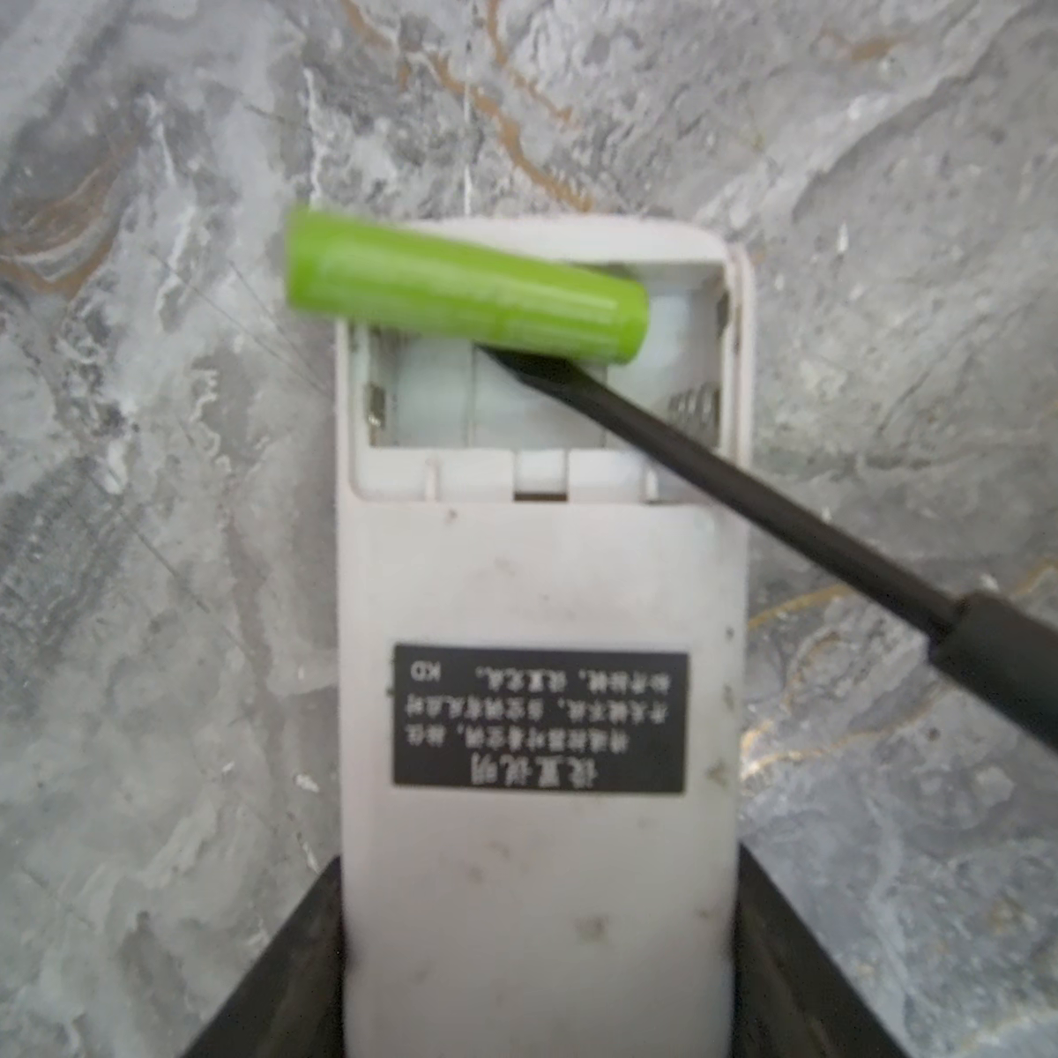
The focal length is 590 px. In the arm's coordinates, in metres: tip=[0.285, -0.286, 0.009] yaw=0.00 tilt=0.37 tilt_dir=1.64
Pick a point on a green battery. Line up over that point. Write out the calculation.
Green battery: at (390, 277)
Spot straight below the gripper: (528, 889)
Gap right in the picture ≈ -0.016 m
Gap up in the picture ≈ 0.081 m
Picture right, in the arm's axes = (cos(yaw), sin(yaw)) = (cos(0.00), sin(0.00)) = (1.000, 0.000)
Picture up, in the arm's axes = (-sin(yaw), cos(yaw)) = (0.000, 1.000)
Move = gap right * picture right + gap up * picture up = -0.016 * (1.000, 0.000) + 0.081 * (0.000, 1.000) = (-0.016, 0.081) m
Target = tip + move = (0.285, -0.286) + (-0.016, 0.081) = (0.269, -0.205) m
Length of the move = sqrt((-0.016)^2 + 0.081^2) = 0.083 m
Lined up before moving (within 0.02 m)? 0.083 >= 0.02, so no
